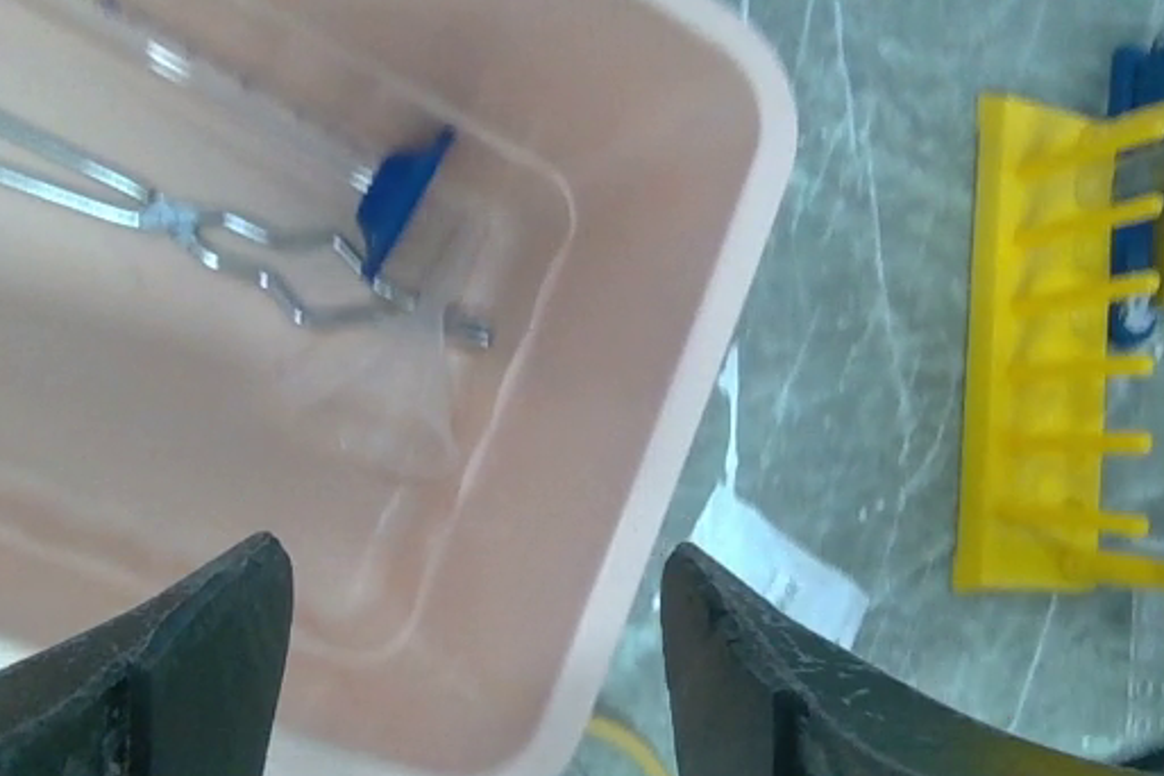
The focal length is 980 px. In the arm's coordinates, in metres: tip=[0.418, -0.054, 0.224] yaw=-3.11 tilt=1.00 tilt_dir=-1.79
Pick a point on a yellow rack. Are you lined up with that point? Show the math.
Yellow rack: at (1035, 520)
Where the gripper would land if lowered vertically: (283, 516)
Offset right in the image ≈ 0.331 m
Offset up in the image ≈ 0.001 m
Image right, in the arm's axes = (cos(yaw), sin(yaw)) = (cos(-3.11), sin(-3.11)) = (-1.000, -0.032)
Image up, in the arm's axes = (-sin(yaw), cos(yaw)) = (0.032, -1.000)
Move = offset right × image right + offset up × image up = 0.331 × (-1.000, -0.032) + 0.001 × (0.032, -1.000) = (-0.331, -0.012) m
New position = tip + move = (0.418, -0.054) + (-0.331, -0.012) = (0.087, -0.066) m
Length of the move = √((-0.331)² + (-0.012)²) = 0.331 m
Lined up (within 0.02 m)? 0.331 ≥ 0.02, so no
